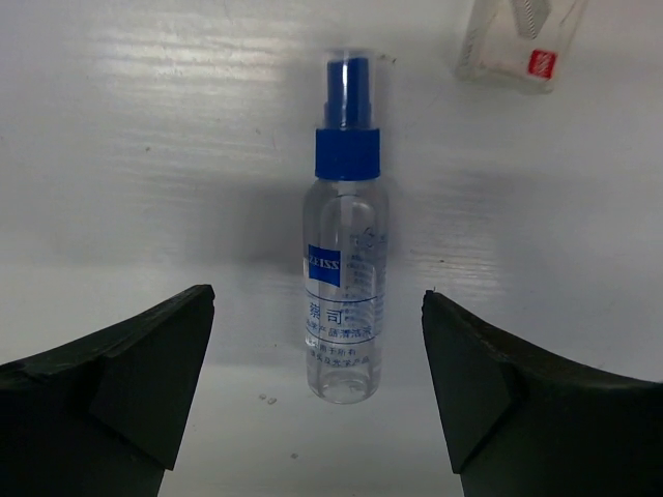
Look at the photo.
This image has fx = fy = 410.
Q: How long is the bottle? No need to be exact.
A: 137 millimeters
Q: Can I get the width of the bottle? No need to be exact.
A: 30 millimeters
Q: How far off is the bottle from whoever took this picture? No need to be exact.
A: 139 millimeters
